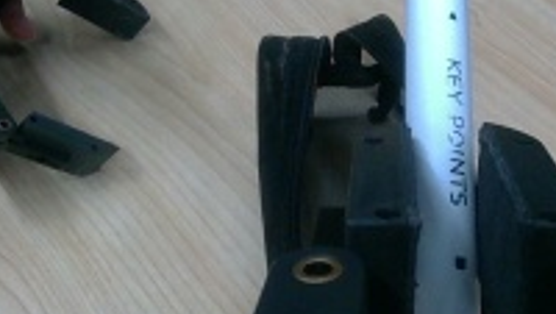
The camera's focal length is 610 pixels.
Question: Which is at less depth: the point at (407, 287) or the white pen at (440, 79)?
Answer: Going with the point at (407, 287).

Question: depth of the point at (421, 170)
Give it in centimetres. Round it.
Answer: Roughly 10 cm from the viewpoint.

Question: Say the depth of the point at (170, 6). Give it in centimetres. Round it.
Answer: The camera is 36 cm from the point at (170, 6).

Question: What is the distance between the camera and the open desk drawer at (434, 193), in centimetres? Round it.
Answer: This photo doesn't show any open desk drawer.

